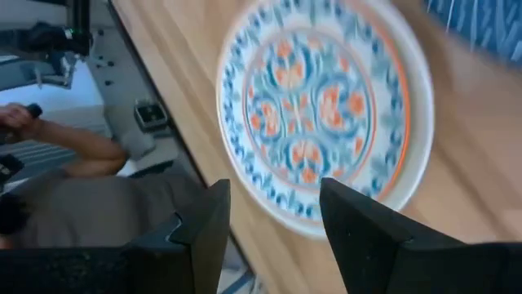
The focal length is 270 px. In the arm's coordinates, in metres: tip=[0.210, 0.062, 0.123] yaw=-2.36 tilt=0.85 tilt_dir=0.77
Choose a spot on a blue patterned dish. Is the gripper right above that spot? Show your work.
Blue patterned dish: at (312, 90)
Going straight down, the gripper lands at: (403, 133)
Error right in the image ≈ -0.082 m
Error up in the image ≈ 0.019 m
Image right, in the arm's axes = (cos(yaw), sin(yaw)) = (cos(-2.36), sin(-2.36)) = (-0.710, -0.704)
Image up, in the arm's axes = (-sin(yaw), cos(yaw)) = (0.704, -0.710)
Move = error right * image right + error up * image up = -0.082 * (-0.710, -0.704) + 0.019 * (0.704, -0.710) = (0.072, 0.044) m
Goal = tip + move = (0.210, 0.062) + (0.072, 0.044) = (0.282, 0.106) m
Length of the move = sqrt(0.072^2 + 0.044^2) = 0.084 m
Lined up (within 0.02 m)? 0.084 >= 0.02, so no
